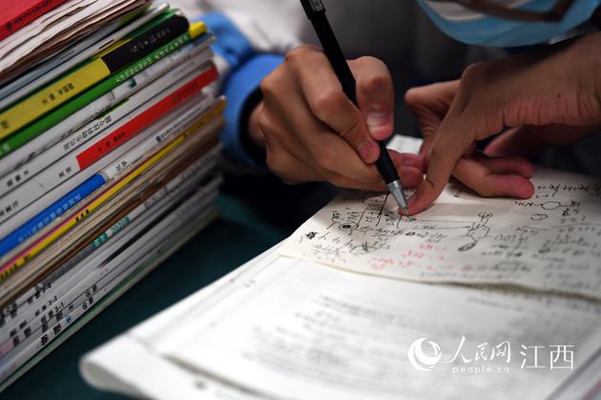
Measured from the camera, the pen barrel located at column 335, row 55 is 53cm away.
